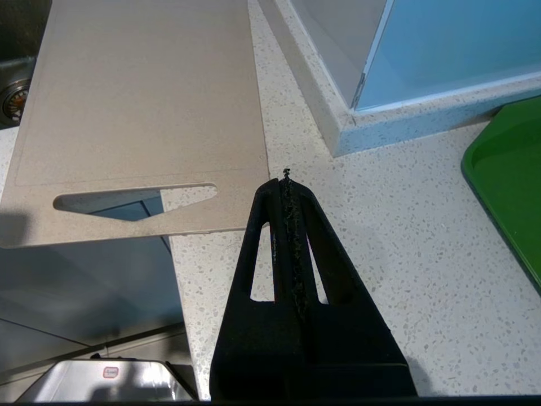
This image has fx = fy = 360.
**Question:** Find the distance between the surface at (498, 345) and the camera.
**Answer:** 0.288 metres

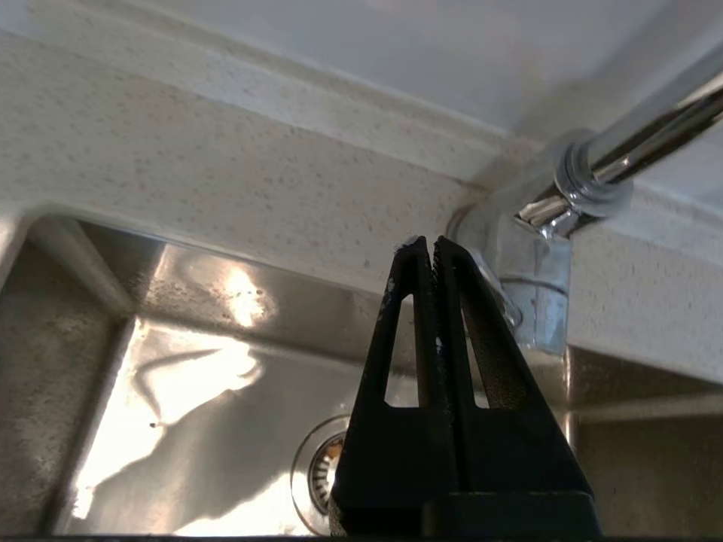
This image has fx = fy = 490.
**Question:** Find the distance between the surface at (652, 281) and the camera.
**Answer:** 0.361 metres

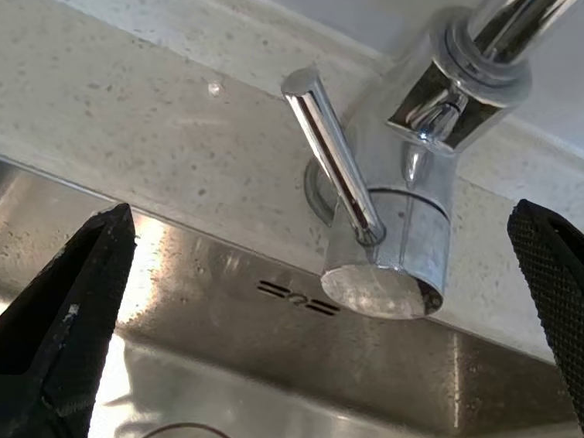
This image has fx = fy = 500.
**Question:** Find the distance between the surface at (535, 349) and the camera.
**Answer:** 0.289 metres

